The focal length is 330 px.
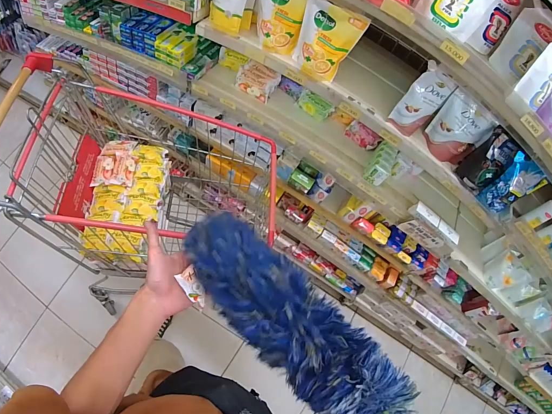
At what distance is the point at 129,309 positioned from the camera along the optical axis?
0.390m

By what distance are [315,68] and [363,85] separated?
128 mm

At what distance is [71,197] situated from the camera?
68.1 cm

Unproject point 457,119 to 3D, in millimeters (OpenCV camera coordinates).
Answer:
(392, -192, 613)

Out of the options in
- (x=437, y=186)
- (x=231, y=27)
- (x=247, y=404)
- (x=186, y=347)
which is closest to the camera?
(x=247, y=404)

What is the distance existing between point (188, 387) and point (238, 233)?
242 mm

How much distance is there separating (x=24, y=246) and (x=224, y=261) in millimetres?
1174

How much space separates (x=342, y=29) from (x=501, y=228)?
571 mm

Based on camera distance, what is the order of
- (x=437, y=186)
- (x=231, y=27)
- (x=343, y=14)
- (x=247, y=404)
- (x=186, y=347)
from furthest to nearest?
1. (x=186, y=347)
2. (x=437, y=186)
3. (x=231, y=27)
4. (x=343, y=14)
5. (x=247, y=404)

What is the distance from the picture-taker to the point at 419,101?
614mm

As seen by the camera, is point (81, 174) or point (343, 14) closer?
point (343, 14)

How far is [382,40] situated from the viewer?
82.0 centimetres

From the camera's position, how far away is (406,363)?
4.628 feet

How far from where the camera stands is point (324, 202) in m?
1.033

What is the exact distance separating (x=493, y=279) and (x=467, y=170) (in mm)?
385

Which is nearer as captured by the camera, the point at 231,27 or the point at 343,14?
the point at 343,14

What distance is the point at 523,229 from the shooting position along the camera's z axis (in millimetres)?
622

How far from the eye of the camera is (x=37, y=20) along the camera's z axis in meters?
0.821

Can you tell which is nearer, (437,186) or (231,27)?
(231,27)

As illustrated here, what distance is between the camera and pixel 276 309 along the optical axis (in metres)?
0.406

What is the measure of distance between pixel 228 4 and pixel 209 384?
2.416 feet

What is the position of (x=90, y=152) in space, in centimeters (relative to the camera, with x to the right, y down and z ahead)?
(-47.4, -15.5, 75.9)

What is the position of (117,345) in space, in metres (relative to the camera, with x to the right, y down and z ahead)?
(-0.199, 0.176, 0.359)
